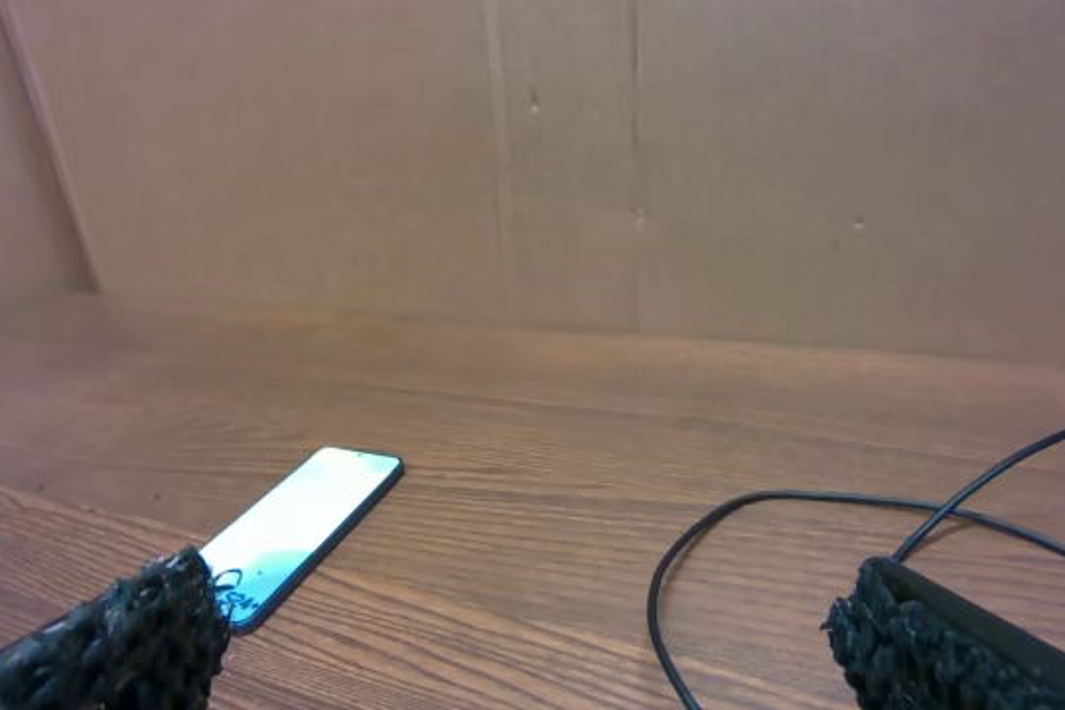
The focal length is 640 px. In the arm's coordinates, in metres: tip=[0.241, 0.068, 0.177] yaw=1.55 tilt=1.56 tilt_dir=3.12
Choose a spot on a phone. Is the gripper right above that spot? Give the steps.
Phone: pixel (267, 551)
Spot straight below the gripper: below the image
Offset right in the image: about -0.180 m
Offset up in the image: about 0.222 m
Image right, in the arm's axes = (cos(yaw), sin(yaw)) = (cos(1.55), sin(1.55)) = (0.021, 1.000)
Image up, in the arm's axes = (-sin(yaw), cos(yaw)) = (-1.000, 0.021)
Move = offset right * image right + offset up * image up = -0.180 * (0.021, 1.000) + 0.222 * (-1.000, 0.021) = (-0.226, -0.175) m
Goal = tip + move = (0.241, 0.068) + (-0.226, -0.175) = (0.015, -0.107) m
Distance to move = sqrt((-0.226)^2 + (-0.175)^2) = 0.286 m
Lined up (within 0.02 m)? 0.286 >= 0.02, so no
